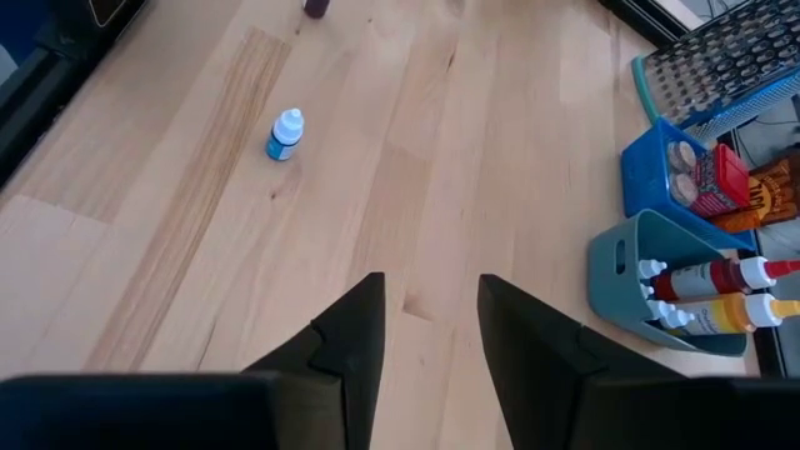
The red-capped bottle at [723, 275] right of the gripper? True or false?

true

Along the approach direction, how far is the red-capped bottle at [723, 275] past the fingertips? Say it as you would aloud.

two hundred thirty-nine millimetres

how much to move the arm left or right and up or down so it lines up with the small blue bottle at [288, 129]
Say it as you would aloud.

eighty millimetres to the left; twenty-one millimetres up

